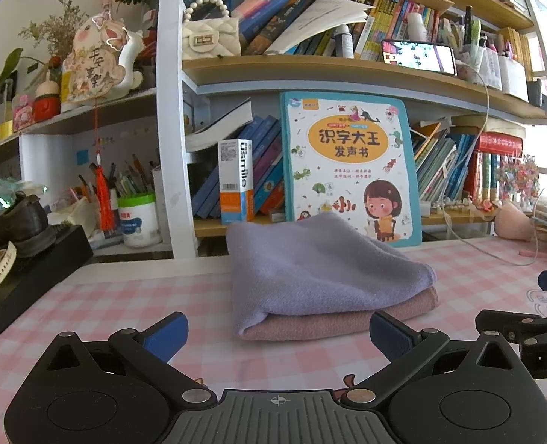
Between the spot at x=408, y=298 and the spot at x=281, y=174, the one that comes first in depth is the spot at x=408, y=298.
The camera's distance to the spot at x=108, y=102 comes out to 42.9 cm.
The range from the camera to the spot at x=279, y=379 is 18.0 cm.
